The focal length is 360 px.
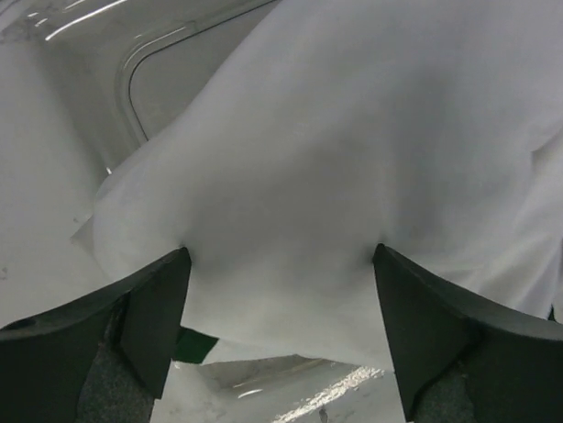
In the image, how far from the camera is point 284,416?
0.234 meters

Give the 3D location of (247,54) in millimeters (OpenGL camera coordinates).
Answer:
(-12, 56, -129)

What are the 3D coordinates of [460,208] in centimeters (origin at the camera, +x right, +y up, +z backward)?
(6.9, 0.1, -13.8)

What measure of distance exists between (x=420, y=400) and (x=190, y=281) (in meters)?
0.093

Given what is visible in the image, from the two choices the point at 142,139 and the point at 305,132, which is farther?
the point at 142,139

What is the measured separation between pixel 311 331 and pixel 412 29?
0.406 ft

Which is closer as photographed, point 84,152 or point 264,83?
point 264,83

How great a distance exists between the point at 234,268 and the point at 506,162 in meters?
0.113

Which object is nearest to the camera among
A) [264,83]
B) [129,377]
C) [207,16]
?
[129,377]

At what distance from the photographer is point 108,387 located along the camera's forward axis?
84 mm

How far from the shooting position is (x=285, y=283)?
0.143 metres

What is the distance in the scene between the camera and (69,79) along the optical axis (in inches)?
7.16

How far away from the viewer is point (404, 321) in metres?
0.115

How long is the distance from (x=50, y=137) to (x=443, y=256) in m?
0.200

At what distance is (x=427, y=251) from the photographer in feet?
0.462

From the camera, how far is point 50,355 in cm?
6.3

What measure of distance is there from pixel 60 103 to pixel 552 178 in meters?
0.233

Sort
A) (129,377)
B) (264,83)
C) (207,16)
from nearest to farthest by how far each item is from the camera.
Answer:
(129,377) < (264,83) < (207,16)

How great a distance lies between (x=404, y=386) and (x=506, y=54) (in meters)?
0.124

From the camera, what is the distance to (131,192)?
0.140m

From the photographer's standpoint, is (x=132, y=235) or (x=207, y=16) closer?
(x=132, y=235)

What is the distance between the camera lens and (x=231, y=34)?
0.180 meters

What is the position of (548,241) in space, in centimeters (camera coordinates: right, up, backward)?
(11.7, -1.3, -15.5)
